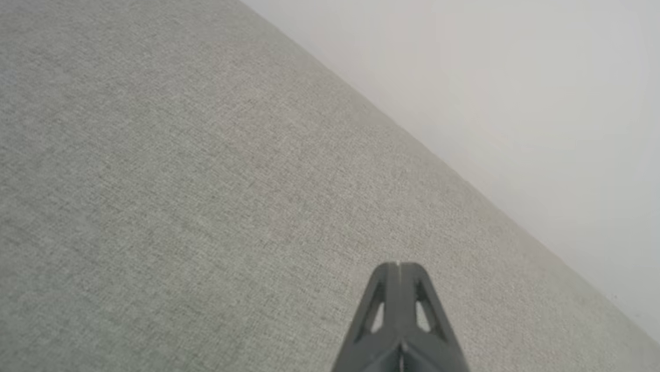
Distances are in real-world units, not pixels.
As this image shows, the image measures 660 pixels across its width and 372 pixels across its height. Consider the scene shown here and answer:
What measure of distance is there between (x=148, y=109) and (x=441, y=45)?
40.3 centimetres

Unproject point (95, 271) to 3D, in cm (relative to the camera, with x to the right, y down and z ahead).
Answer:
(-9.3, 3.5, 18.8)

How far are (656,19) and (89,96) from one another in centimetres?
56.9

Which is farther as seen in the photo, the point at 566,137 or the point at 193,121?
the point at 566,137

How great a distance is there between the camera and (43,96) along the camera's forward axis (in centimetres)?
23.3

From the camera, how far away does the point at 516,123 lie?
1.887 ft

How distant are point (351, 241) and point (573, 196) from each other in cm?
49.1

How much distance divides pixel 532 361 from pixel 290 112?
0.253m

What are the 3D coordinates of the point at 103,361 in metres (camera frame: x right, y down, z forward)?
(-0.082, 0.065, 0.170)

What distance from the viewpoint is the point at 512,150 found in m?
0.596

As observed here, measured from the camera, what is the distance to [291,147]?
0.303 meters

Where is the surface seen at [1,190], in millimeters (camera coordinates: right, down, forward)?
(-130, 2, 191)

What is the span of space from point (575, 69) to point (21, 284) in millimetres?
581

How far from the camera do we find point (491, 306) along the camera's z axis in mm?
295

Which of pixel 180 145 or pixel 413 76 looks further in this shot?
pixel 413 76

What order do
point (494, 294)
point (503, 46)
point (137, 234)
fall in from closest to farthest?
point (137, 234), point (494, 294), point (503, 46)

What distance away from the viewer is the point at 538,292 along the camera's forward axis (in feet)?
1.136

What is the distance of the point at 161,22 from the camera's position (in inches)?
13.20

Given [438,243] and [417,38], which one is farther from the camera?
[417,38]

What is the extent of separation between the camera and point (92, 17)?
0.985ft

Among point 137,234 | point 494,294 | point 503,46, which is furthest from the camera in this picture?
point 503,46

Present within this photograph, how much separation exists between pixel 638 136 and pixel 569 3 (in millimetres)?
216

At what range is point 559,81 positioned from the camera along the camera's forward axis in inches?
20.88
